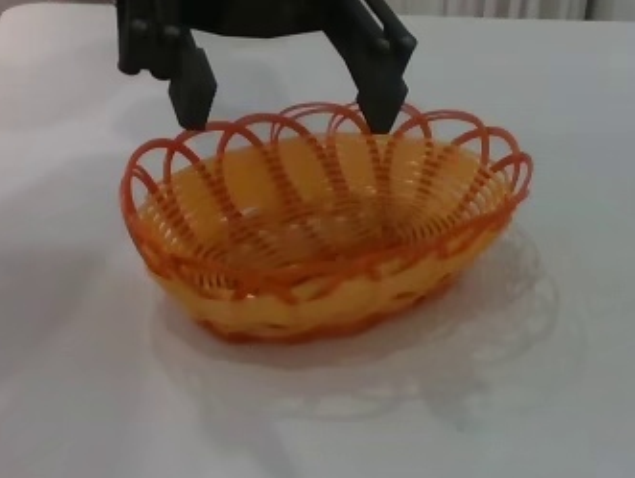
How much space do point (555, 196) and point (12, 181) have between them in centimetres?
25.7

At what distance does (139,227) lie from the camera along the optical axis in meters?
0.43

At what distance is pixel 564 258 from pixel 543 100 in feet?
0.65

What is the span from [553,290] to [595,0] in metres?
1.47

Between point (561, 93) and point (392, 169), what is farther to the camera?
point (561, 93)

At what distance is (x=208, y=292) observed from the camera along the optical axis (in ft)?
1.36

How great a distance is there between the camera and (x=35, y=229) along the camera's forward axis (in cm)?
50.6

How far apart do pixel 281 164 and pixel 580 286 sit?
0.465ft

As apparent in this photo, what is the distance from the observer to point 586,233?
1.732 ft

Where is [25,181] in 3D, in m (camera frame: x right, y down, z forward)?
(-0.135, -0.027, 0.549)

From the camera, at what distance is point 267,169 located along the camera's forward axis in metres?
0.52

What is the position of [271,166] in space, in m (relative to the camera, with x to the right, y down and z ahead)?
(-0.020, -0.032, 0.517)

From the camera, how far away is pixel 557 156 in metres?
0.60

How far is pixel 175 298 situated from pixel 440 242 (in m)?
0.10

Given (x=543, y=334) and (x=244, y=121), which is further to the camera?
(x=244, y=121)

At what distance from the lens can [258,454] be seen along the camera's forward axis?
0.38 m

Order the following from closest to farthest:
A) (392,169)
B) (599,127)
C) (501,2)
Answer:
(392,169) → (599,127) → (501,2)

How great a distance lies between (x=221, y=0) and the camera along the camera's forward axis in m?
0.44

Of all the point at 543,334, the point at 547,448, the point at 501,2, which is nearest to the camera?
the point at 547,448

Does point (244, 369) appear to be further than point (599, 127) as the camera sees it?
No

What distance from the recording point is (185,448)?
37.7 centimetres

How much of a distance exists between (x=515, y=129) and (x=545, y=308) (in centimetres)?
19.4

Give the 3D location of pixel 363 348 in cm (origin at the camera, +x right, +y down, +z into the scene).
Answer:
(1.7, 4.1, 43.4)
